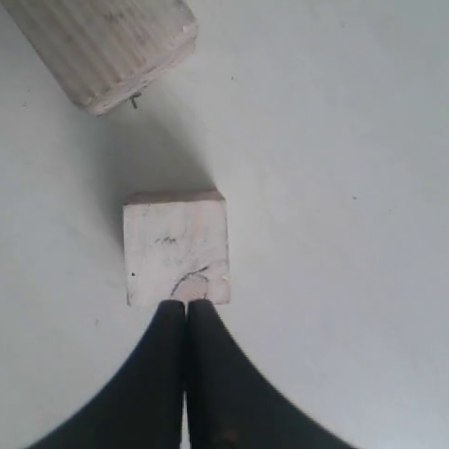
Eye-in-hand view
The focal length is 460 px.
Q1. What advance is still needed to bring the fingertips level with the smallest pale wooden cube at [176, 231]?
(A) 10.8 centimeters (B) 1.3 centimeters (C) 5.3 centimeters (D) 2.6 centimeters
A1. (C)

